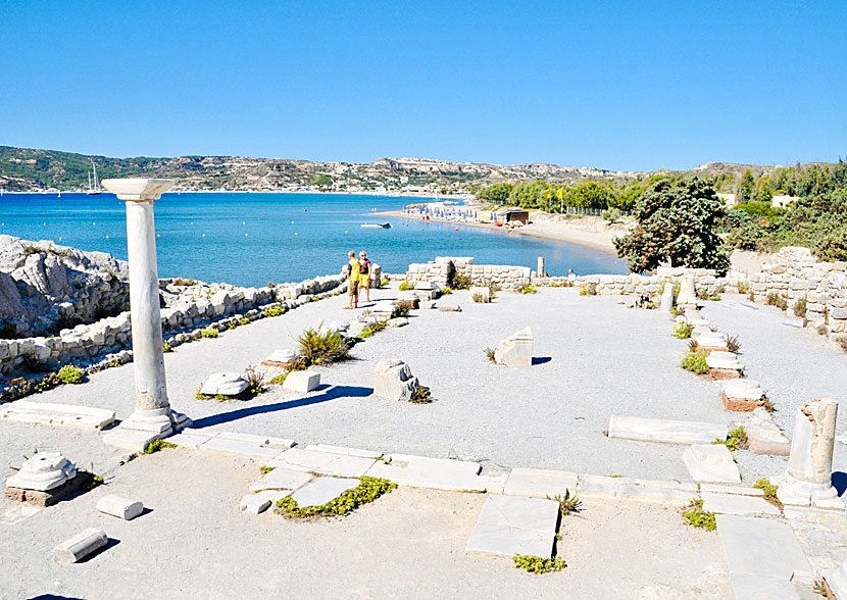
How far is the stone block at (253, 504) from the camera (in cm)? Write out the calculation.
Opposite edges: (240, 500), (269, 507)
Actual size ≈ 27.5 cm
Size in the image = √((269 - 240)² + (507 - 500)²) = 30 px
Focal length ≈ 660 px
Depth = focal length × actual size / size in the image = 660 × 27.5 / 30 = 605.0 cm
